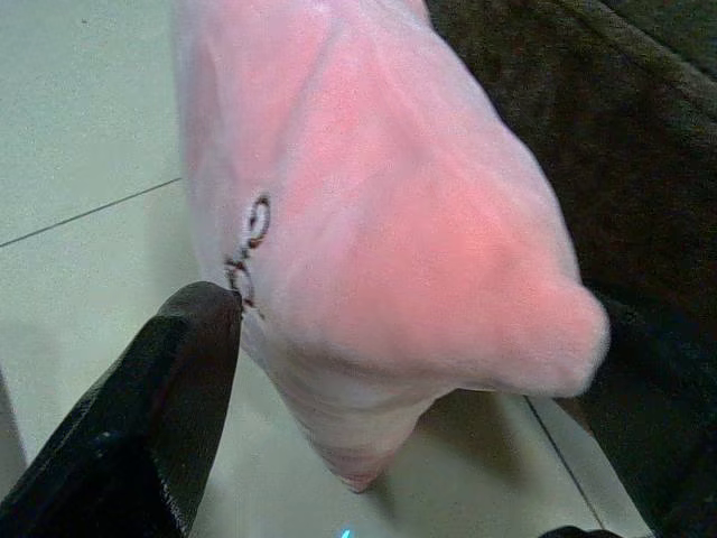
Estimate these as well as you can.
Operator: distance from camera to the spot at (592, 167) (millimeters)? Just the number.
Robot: 166
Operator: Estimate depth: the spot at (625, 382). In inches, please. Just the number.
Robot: 2.9
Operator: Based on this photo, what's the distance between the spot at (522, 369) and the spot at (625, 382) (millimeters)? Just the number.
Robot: 19
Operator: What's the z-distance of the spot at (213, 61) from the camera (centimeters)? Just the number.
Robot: 15.7
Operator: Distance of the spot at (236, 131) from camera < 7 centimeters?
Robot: No.
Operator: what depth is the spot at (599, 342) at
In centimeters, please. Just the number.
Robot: 7.0
